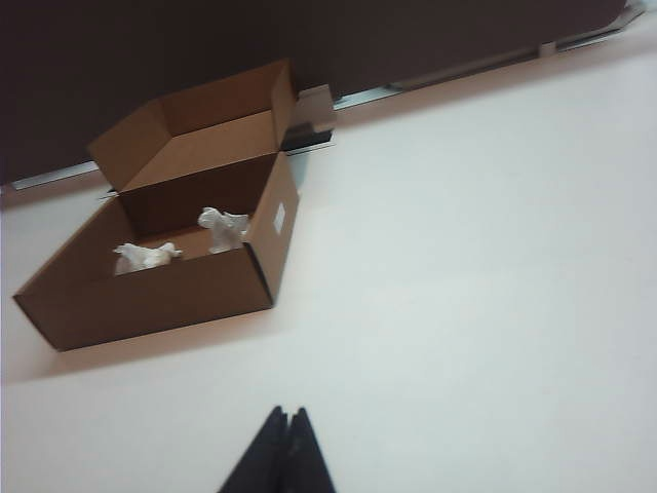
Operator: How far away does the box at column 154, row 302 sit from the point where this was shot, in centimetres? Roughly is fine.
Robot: 37 cm
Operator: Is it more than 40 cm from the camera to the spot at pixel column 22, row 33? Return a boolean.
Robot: True
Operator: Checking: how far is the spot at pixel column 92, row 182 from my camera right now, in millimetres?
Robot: 819 mm
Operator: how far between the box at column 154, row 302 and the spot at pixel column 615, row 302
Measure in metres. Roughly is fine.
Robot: 0.33 m
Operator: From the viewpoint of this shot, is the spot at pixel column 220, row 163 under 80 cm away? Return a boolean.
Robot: True
